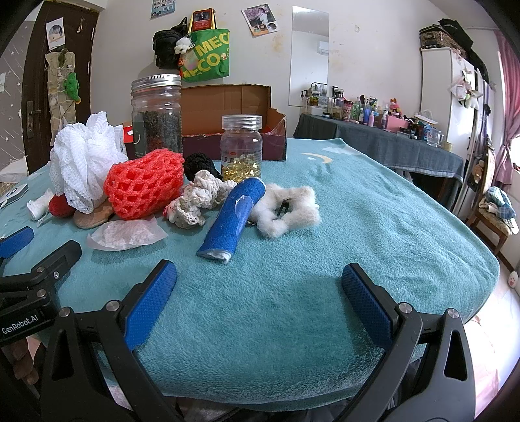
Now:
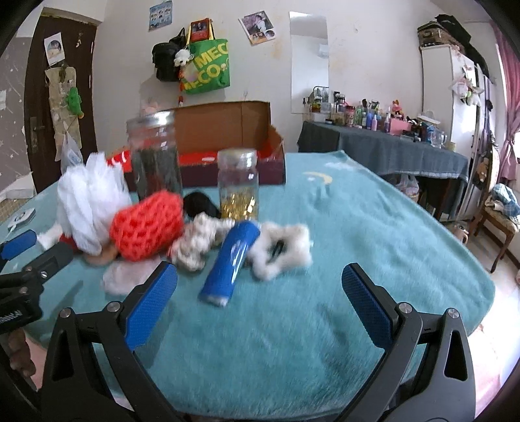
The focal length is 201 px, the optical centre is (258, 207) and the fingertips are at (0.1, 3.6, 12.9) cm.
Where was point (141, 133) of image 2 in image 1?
[146, 93]
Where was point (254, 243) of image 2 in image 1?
[259, 202]
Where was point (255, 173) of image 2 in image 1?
[259, 138]
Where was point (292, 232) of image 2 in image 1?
[297, 193]
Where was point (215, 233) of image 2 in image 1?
[217, 189]
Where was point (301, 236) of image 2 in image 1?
[307, 197]
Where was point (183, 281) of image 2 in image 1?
[181, 239]
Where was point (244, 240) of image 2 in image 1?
[248, 195]
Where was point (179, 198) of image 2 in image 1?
[181, 157]
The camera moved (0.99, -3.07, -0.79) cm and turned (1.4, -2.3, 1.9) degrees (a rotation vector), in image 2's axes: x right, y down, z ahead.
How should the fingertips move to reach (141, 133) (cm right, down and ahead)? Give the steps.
Match in image 1: (146, 93)
Lens distortion: too large to triangulate
Depth ≈ 16.7 cm
Right of the camera ≈ -11.7 cm
Down from the camera ≈ -7.4 cm
From the fingertips = (right, down, depth) − fingertips = (-11.7, -7.4, 16.7) − (0.1, 3.6, 12.9) = (-11.8, -11.0, 3.8) cm
Between the fingers? no
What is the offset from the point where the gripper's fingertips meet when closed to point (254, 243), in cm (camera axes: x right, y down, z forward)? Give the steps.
Match in image 1: (259, 202)
Lens distortion: small
With the camera's turn undone = (259, 202) rotated by (-1.4, 2.3, -1.9) degrees = (267, 207)
Disparity in y = 207 − 243 = -36 px
Pixels from centre = 207 − 207 = 0 px
Depth = (focal length × move down − pixels from centre × move ahead) ÷ disparity = (201 × (-3.07) − 0 × (-0.79)) ÷ (-36) = (-617.07 − 0) ÷ (-36) = -617.07 ÷ (-36) = 17.1 cm
Right of the camera = (x − centre x) × depth ÷ focal length = (254 − 258) × 17.1 ÷ 201 = -0.3 cm
Down from the camera = (y − centre y) × depth ÷ focal length = (243 − 207) × 17.1 ÷ 201 = 3.1 cm
From the fingertips = (right, down, depth) − fingertips = (-0.3, 3.1, 17.1) − (0.1, 3.6, 12.9) = (-0.4, -0.5, 4.2) cm
Between the fingers? no
